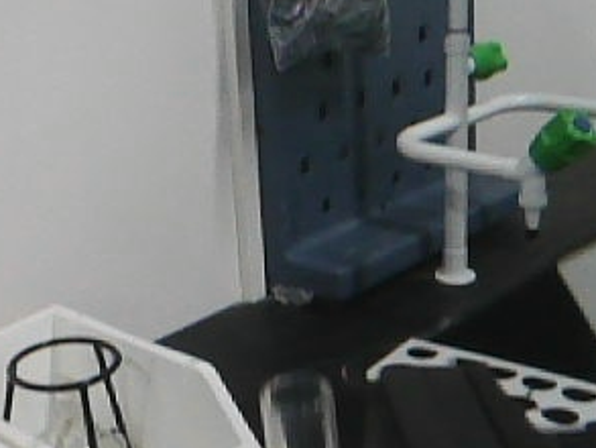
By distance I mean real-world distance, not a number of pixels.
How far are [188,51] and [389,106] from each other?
0.325 m

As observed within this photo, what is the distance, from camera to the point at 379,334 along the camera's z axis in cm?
103.7

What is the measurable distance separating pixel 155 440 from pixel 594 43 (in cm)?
122.1

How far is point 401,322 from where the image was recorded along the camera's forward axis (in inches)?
42.04

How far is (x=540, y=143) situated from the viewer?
904mm

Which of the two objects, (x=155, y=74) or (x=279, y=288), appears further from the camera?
(x=279, y=288)

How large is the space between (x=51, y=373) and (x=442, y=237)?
0.582 meters

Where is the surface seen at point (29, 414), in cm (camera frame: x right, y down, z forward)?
(-19.8, 14.2, 73.1)

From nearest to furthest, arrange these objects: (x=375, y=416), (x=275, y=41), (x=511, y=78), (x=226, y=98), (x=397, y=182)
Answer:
(x=375, y=416) < (x=275, y=41) < (x=226, y=98) < (x=397, y=182) < (x=511, y=78)

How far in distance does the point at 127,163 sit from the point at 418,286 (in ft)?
1.236

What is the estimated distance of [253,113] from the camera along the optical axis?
106.6 cm

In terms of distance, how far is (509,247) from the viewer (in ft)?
4.126

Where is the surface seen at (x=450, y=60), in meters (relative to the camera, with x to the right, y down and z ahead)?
(0.160, -0.173, 1.085)

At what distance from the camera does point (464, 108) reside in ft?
3.609

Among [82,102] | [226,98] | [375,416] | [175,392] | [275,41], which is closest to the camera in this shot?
[375,416]

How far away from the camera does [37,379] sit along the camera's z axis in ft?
2.452

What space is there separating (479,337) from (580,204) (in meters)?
0.388

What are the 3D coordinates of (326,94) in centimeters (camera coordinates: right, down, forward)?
(3.2, -14.4, 113.8)

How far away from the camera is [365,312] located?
1090 mm

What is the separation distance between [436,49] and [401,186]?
6.98 inches

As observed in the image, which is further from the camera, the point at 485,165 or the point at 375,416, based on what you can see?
the point at 485,165

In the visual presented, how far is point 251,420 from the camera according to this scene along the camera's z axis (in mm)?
883
